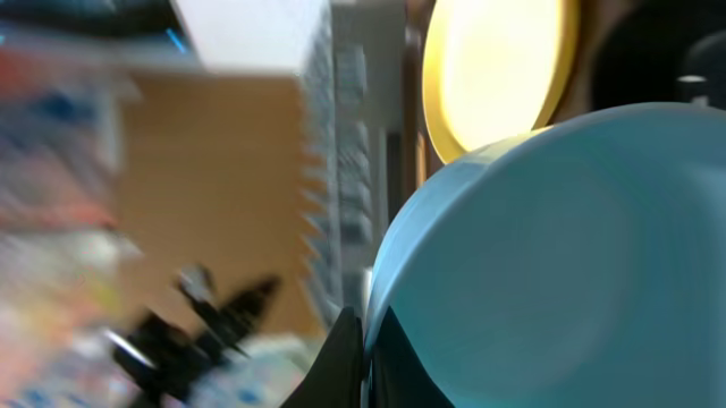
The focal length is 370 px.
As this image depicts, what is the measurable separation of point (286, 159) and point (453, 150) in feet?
2.29

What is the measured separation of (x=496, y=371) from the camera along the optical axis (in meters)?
0.13

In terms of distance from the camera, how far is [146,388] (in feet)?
1.59

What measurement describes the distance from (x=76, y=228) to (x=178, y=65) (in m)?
0.47

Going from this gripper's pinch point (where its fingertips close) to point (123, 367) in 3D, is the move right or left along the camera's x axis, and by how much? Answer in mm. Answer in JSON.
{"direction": "left", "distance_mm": 312}

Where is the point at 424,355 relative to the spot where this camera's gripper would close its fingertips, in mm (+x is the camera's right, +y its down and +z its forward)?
(22, 16, 27)

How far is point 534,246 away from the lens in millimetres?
119

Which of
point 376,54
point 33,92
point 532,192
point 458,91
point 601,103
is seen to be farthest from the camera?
point 33,92

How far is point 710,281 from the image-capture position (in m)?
0.11

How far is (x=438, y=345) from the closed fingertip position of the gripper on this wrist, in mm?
42

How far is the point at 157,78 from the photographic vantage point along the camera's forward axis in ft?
2.99

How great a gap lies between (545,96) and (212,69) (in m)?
0.92

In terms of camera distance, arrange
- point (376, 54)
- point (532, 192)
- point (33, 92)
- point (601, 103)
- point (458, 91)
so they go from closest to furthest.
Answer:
point (532, 192), point (601, 103), point (458, 91), point (376, 54), point (33, 92)

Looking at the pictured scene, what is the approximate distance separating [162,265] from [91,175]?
0.28 metres

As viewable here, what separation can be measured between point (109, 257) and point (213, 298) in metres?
0.58

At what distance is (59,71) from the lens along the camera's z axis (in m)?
0.85

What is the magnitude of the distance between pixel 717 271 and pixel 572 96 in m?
0.14

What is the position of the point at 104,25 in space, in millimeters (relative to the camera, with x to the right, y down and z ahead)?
(-561, -390, 802)

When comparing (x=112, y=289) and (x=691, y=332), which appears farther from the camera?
(x=112, y=289)

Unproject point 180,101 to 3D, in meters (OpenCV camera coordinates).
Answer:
(-0.453, -0.256, 0.928)

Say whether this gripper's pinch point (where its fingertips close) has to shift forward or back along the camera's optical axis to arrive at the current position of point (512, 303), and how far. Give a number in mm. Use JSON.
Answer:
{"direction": "forward", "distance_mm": 31}

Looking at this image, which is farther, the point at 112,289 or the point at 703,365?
the point at 112,289

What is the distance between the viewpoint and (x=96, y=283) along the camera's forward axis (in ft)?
3.00

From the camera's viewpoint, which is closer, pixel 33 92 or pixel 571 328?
pixel 571 328

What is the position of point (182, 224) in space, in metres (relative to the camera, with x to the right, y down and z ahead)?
(-0.452, 0.058, 0.934)

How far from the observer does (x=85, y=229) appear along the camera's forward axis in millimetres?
899

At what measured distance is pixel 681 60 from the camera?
0.524 ft
